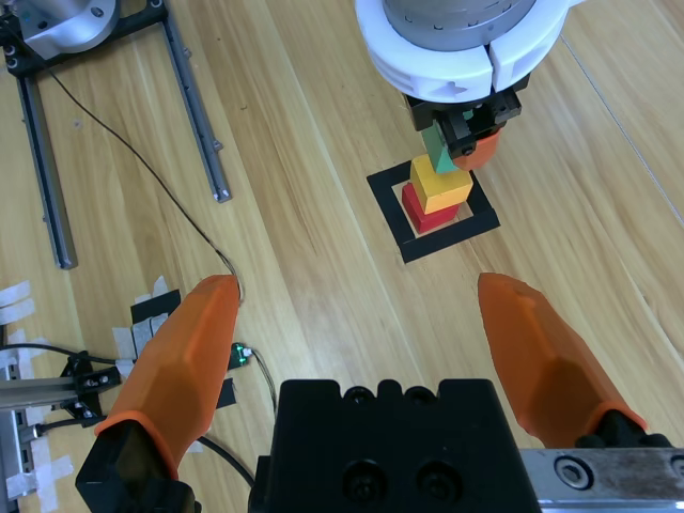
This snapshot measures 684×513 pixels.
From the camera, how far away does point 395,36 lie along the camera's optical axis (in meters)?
0.178

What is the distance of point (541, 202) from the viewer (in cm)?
41.5

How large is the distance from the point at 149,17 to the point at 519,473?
59.9 centimetres

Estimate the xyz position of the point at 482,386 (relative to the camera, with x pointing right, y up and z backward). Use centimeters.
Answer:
(2.8, -2.4, -8.2)

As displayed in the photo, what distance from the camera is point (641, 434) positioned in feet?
0.281

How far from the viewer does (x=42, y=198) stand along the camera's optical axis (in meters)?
0.467

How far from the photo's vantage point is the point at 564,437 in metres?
0.100

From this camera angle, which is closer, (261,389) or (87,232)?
(261,389)

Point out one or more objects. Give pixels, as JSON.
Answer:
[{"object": "thin black cable", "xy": [165, 186]}]

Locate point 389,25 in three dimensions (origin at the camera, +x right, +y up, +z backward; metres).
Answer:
(0.021, 0.104, -0.180)

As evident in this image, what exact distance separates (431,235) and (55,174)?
1.433 feet

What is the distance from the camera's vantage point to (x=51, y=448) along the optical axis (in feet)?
1.375

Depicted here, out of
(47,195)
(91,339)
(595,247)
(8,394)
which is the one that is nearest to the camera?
(8,394)

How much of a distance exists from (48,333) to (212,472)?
9.24 inches

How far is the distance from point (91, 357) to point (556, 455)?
461 millimetres

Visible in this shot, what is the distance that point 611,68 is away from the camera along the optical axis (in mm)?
436

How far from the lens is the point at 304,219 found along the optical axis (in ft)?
1.446

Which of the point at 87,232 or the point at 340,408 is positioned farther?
the point at 87,232
